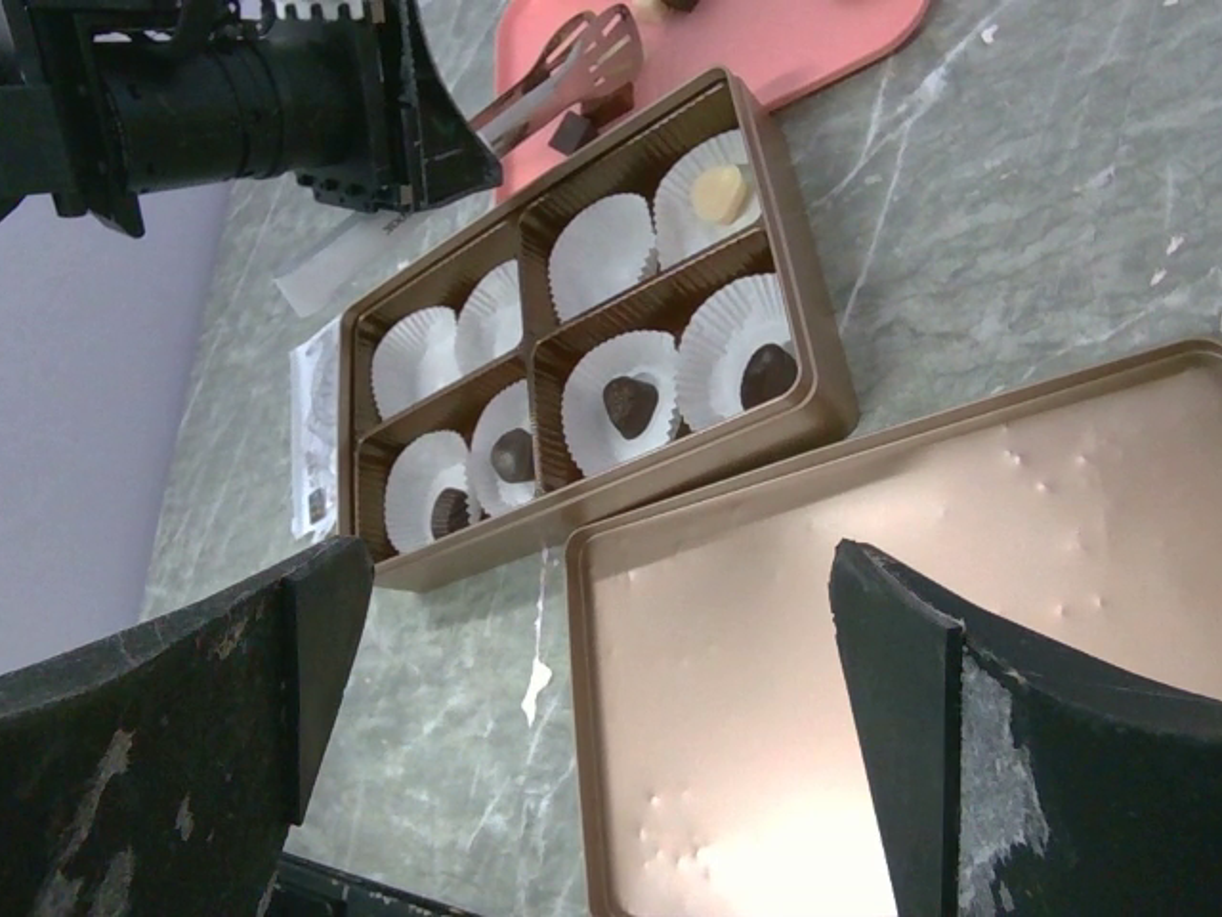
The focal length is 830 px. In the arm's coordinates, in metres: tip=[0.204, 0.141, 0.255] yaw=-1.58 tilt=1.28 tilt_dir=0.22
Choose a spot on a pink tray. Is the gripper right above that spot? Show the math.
Pink tray: at (791, 42)
Spot straight below the gripper: (984, 659)
Offset right in the picture ≈ -0.056 m
Offset up in the picture ≈ 0.348 m
Picture right, in the arm's axes = (cos(yaw), sin(yaw)) = (cos(-1.58), sin(-1.58)) = (-0.009, -1.000)
Picture up, in the arm's axes = (-sin(yaw), cos(yaw)) = (1.000, -0.009)
Move = offset right × picture right + offset up × picture up = -0.056 × (-0.009, -1.000) + 0.348 × (1.000, -0.009) = (0.349, 0.053) m
Goal = tip + move = (0.204, 0.141) + (0.349, 0.053) = (0.553, 0.194) m
Distance to move = √(0.349² + 0.053²) = 0.353 m
Lined up (within 0.02 m)? 0.353 ≥ 0.02, so no
